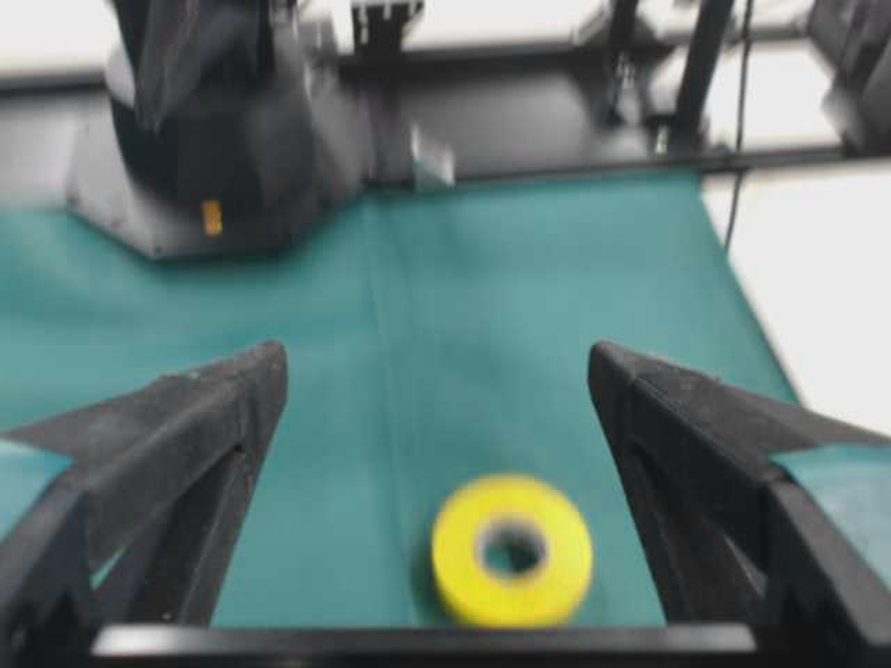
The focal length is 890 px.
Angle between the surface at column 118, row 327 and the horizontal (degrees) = 0
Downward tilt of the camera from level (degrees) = 48
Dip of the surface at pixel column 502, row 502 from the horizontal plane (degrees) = 6
